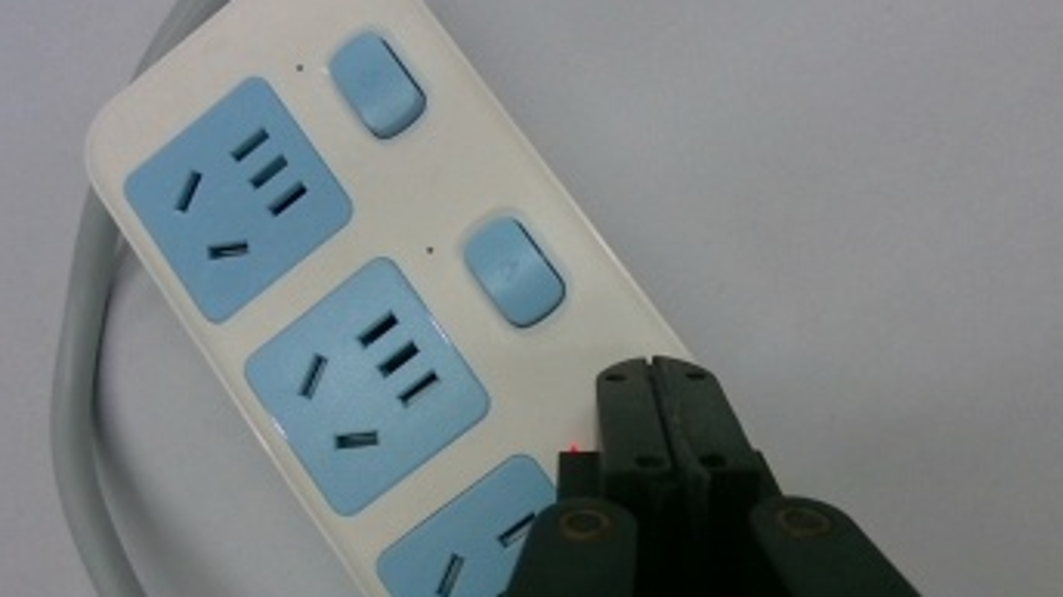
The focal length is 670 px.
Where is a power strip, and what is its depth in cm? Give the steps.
Location: (406, 298)
Edge pixels: (232, 398), (543, 163)
Apparent size = sqrt((543 - 232)^2 + (398 - 163)^2) = 390 px
True size: about 6.9 cm
Depth = focal length * true size / apparent size = 670 * 6.9 / 390 = 11.9 cm
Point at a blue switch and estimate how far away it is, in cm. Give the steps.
Location: (375, 81)
Edge pixels: (349, 105), (402, 67)
Apparent size = sqrt((402 - 349)^2 + (105 - 67)^2) = 65 px
True size: about 1.1 cm
Depth = focal length * true size / apparent size = 670 * 1.1 / 65 = 11.3 cm
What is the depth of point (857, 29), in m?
0.137
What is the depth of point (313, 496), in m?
0.116
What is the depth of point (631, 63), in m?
0.142
